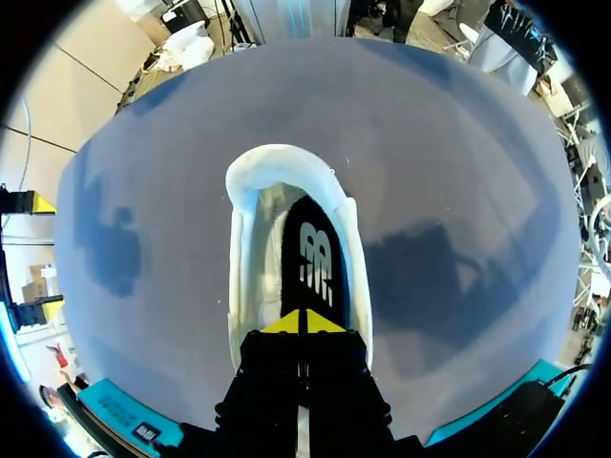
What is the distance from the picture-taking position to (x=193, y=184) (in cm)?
20.1

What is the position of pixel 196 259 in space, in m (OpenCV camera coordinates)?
(-0.118, 0.028, 0.197)

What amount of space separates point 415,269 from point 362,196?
9.1 cm

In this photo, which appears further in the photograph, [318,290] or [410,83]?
[410,83]

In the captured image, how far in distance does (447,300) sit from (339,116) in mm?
231

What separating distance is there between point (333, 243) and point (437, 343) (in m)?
0.183

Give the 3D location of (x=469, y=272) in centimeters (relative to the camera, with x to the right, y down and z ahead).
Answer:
(18.7, 4.4, 16.9)

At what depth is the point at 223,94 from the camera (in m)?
0.203

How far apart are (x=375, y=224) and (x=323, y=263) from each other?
7.7cm

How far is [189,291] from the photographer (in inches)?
7.74

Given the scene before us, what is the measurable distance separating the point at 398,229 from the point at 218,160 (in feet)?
0.663

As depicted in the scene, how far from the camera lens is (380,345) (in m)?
0.176

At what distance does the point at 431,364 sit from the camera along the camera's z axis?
168mm

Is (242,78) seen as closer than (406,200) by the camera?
No

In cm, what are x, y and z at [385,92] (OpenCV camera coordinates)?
(9.8, -17.1, 18.5)

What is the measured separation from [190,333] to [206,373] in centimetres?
6.1

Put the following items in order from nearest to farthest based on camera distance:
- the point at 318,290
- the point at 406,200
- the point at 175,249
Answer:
the point at 318,290, the point at 406,200, the point at 175,249

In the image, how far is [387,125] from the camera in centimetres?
18.4

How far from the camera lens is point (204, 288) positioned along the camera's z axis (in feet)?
0.639

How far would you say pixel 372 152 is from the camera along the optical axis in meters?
0.185

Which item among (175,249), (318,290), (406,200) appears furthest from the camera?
(175,249)

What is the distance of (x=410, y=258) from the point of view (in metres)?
0.178

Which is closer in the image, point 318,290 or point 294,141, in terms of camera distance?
point 318,290
